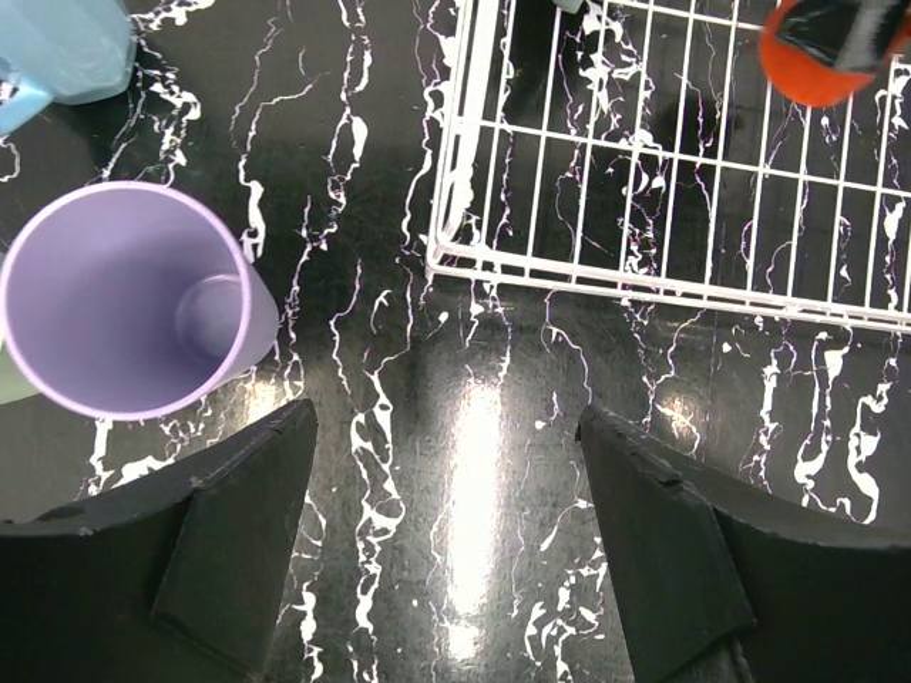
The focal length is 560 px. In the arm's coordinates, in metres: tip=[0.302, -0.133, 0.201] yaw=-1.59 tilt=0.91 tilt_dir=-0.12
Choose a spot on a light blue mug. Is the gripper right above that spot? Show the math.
Light blue mug: pixel (67, 50)
Where the gripper would land: (411, 391)
Offset right in the picture: about -0.170 m
Offset up in the picture: about 0.161 m
Picture right, in the arm's axes = (cos(yaw), sin(yaw)) = (cos(-1.59), sin(-1.59)) = (-0.019, -1.000)
Picture up, in the arm's axes = (-sin(yaw), cos(yaw)) = (1.000, -0.019)
Move = offset right * picture right + offset up * picture up = -0.170 * (-0.019, -1.000) + 0.161 * (1.000, -0.019) = (0.164, 0.167) m
Goal = tip + move = (0.302, -0.133) + (0.164, 0.167) = (0.466, 0.034) m
Length of the move = sqrt(0.164^2 + 0.167^2) = 0.234 m
Lined up (within 0.02 m)? 0.234 >= 0.02, so no
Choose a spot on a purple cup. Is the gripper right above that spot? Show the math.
Purple cup: pixel (137, 306)
Where the gripper would land: (411, 391)
Offset right in the picture: about -0.143 m
Offset up in the picture: about 0.042 m
Picture right, in the arm's axes = (cos(yaw), sin(yaw)) = (cos(-1.59), sin(-1.59)) = (-0.019, -1.000)
Picture up, in the arm's axes = (-sin(yaw), cos(yaw)) = (1.000, -0.019)
Move = offset right * picture right + offset up * picture up = -0.143 * (-0.019, -1.000) + 0.042 * (1.000, -0.019) = (0.045, 0.142) m
Goal = tip + move = (0.302, -0.133) + (0.045, 0.142) = (0.347, 0.009) m
Length of the move = sqrt(0.045^2 + 0.142^2) = 0.149 m
Lined up (within 0.02 m)? 0.149 >= 0.02, so no
